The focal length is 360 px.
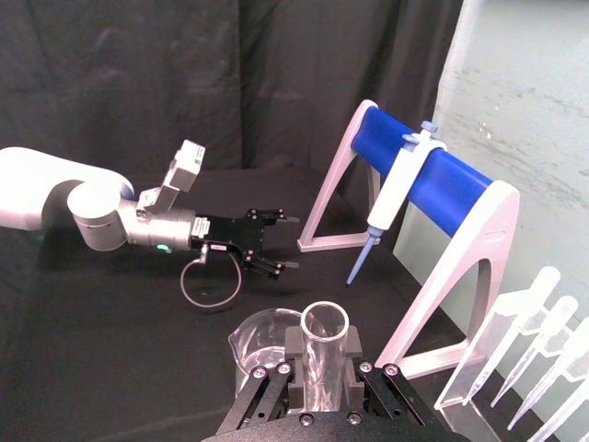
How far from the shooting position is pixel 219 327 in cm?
50.4

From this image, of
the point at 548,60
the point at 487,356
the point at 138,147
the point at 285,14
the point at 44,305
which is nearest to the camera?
the point at 487,356

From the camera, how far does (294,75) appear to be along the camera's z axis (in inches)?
33.31

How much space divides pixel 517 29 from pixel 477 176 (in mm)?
536

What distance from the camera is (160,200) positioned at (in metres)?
0.42

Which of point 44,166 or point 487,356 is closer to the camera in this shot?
point 487,356

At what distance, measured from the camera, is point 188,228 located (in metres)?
0.48

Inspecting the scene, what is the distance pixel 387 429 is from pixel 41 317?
1.760 feet

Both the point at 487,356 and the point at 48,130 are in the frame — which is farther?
the point at 48,130

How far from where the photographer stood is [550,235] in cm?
68.2

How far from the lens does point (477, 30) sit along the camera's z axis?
2.583ft

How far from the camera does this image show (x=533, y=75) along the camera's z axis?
26.95 inches

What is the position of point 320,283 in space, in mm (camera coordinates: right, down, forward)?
(45, 103, 609)

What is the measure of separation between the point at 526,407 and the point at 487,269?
0.14 m

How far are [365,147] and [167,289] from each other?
368 mm

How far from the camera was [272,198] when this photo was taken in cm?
82.3

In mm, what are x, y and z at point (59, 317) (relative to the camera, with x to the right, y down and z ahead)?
(-318, 129, 486)
